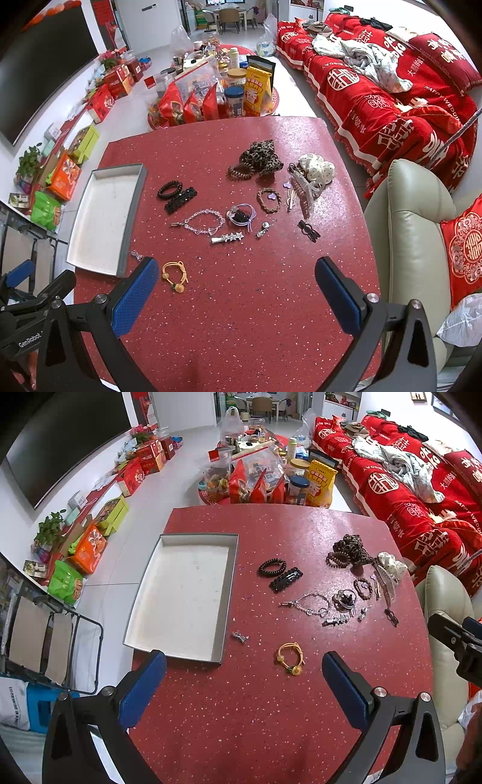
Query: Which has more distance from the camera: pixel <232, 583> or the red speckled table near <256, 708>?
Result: From the camera's viewpoint, the farther of the red speckled table near <256, 708> and pixel <232, 583> is pixel <232, 583>.
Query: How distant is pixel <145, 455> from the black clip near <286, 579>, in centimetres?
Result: Measured point to point, the black clip near <286, 579> and pixel <145, 455> are 244.2 centimetres apart.
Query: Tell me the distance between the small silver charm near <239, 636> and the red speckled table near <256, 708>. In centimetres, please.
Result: The segment joining the small silver charm near <239, 636> and the red speckled table near <256, 708> has a length of 13.9 centimetres.
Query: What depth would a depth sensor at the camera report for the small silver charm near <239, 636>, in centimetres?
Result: Measured from the camera, the small silver charm near <239, 636> is 34.7 centimetres away.
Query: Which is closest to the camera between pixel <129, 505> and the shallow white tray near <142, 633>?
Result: For pixel <129, 505> versus the shallow white tray near <142, 633>, closer to the camera is the shallow white tray near <142, 633>.
